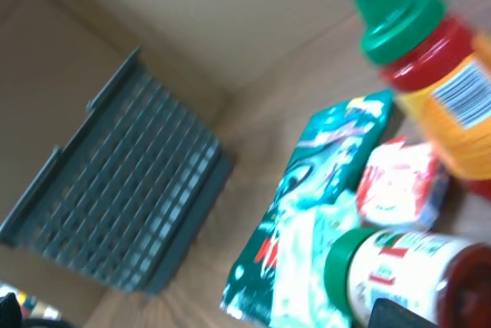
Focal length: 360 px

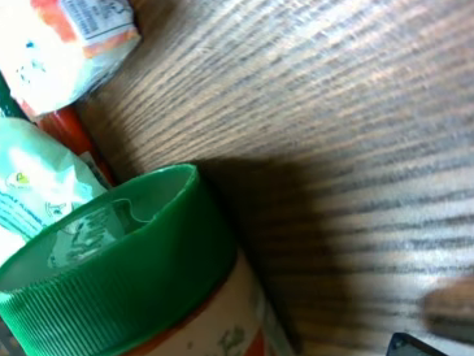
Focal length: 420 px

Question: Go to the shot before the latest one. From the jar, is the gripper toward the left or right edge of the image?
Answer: Left.

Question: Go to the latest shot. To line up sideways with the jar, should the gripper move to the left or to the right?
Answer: Left.

